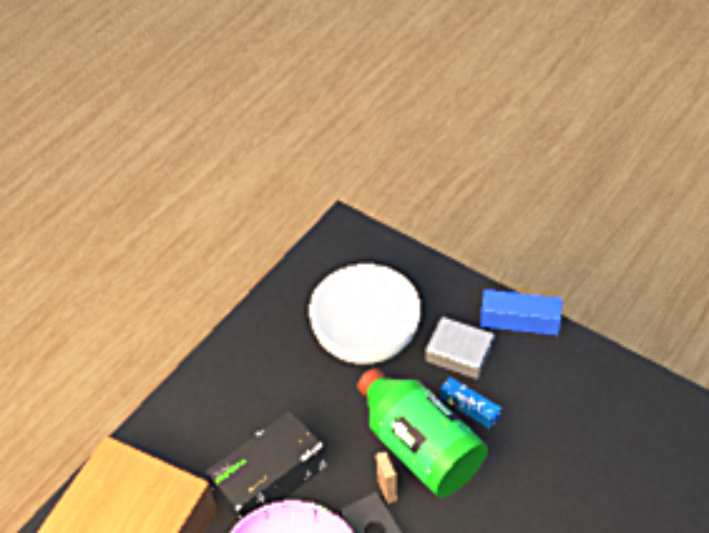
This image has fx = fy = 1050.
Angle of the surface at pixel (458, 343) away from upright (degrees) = 89°
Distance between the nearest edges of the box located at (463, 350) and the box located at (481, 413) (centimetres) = 2.0 cm
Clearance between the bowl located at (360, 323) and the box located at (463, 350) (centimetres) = 1.9 cm
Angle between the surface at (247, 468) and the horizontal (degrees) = 0°
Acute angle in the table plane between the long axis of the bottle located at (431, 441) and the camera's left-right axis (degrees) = 50°
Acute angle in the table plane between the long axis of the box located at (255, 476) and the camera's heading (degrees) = 54°
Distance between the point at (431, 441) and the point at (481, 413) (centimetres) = 9.3 cm
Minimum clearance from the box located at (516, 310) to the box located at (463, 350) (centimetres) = 2.0 cm
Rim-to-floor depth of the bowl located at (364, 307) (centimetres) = 4.3 cm
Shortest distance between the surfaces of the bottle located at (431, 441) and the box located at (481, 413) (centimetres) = 2.3 cm
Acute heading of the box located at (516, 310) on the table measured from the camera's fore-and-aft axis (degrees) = 76°
